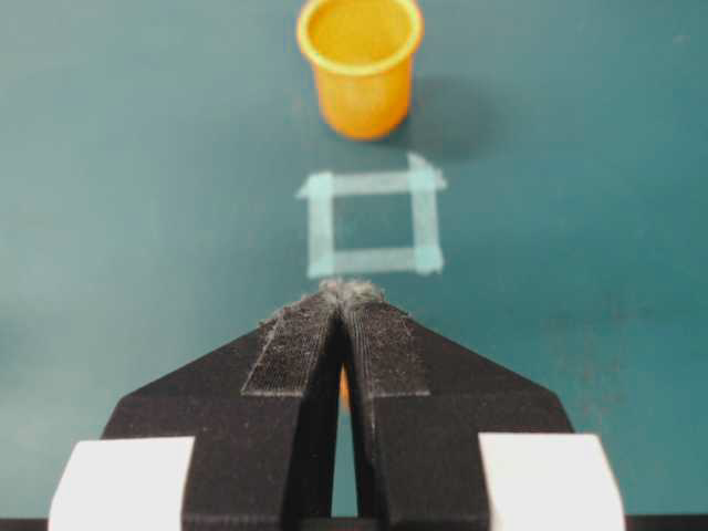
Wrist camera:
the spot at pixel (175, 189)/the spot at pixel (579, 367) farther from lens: spot at pixel (175, 189)
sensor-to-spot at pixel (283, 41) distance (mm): 422
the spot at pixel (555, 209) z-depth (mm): 359
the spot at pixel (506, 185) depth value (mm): 367
